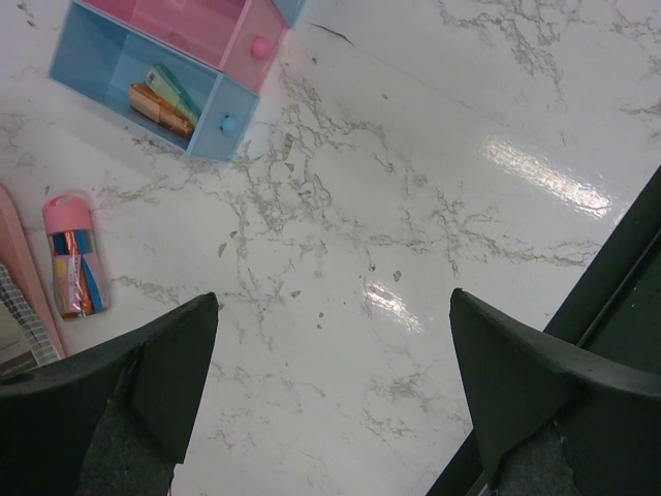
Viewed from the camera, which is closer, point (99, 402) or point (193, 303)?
point (99, 402)

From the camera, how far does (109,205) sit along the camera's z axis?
0.449 metres

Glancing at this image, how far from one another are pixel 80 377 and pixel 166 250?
0.390m

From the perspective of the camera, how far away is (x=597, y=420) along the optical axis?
0.064 m

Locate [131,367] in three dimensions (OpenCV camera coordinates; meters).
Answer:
(-0.045, 0.026, 0.087)

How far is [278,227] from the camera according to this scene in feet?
1.351

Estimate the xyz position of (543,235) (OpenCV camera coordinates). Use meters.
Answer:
(0.187, -0.013, 0.363)

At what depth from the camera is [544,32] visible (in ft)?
1.151

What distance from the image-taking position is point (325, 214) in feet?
1.316

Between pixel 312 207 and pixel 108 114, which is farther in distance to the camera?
pixel 108 114

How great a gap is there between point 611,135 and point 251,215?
1.113 feet

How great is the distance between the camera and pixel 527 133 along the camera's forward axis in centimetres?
36.0

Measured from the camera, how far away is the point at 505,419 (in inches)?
3.92

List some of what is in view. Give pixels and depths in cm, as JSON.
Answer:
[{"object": "pink-capped tube", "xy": [75, 259], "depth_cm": 42.1}]

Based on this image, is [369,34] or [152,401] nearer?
[152,401]

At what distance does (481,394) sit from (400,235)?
0.915 feet

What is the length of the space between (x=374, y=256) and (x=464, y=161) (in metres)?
0.122

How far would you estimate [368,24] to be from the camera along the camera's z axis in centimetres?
38.0
